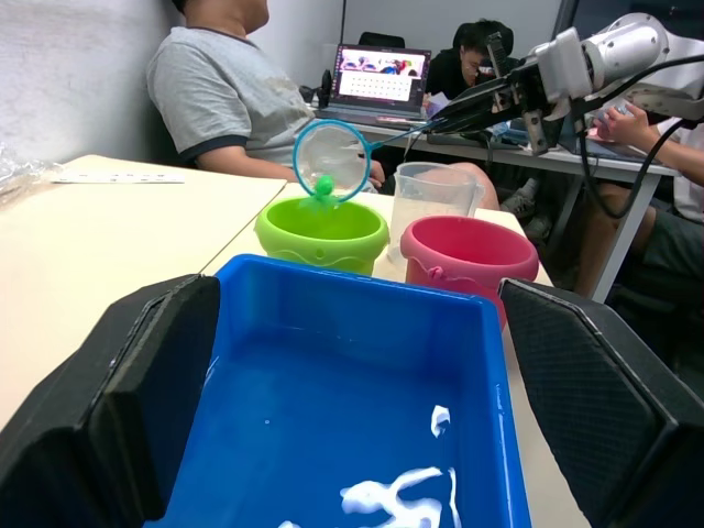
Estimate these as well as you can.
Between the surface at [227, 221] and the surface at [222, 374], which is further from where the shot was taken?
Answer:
the surface at [227, 221]
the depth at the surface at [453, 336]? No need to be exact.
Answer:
roughly 317 millimeters
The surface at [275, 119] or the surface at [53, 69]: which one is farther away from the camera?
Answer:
the surface at [275, 119]
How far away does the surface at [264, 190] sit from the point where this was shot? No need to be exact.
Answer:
roughly 728 millimeters
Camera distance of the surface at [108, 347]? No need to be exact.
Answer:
roughly 62 millimeters
